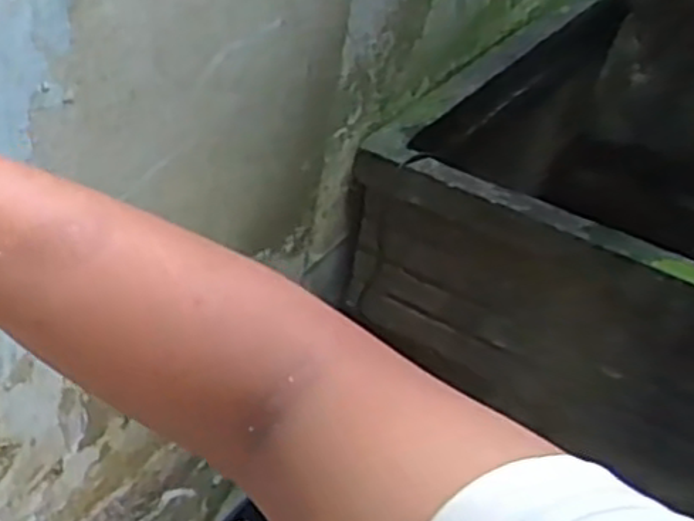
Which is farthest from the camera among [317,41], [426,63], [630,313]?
[426,63]

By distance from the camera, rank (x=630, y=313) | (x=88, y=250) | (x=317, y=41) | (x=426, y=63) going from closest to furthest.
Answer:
(x=88, y=250), (x=317, y=41), (x=630, y=313), (x=426, y=63)

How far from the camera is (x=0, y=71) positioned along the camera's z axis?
535mm

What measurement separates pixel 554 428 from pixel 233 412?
951 mm

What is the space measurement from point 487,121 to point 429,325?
33.2 cm

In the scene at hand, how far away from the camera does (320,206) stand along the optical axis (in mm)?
1085

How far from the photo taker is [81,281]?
35.6 centimetres

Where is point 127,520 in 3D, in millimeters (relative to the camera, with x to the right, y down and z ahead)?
(-260, 308, 990)

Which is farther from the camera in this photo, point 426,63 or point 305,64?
point 426,63

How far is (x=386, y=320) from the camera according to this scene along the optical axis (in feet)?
4.047

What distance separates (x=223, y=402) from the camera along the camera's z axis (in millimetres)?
370

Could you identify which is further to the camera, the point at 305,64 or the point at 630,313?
the point at 630,313

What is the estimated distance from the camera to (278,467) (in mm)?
360

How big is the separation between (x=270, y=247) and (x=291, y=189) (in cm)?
7.0

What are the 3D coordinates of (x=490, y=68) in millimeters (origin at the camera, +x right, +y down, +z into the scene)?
(194, -274, 1328)

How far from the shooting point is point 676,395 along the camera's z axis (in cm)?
108.1

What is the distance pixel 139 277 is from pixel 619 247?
0.756 metres

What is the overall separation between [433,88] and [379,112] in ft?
0.500

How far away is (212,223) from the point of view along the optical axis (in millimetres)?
854

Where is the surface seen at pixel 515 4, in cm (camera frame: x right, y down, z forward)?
(23.1, -36.9, 134.9)

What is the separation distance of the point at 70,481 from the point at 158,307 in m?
0.546

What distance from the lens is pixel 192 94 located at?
744mm
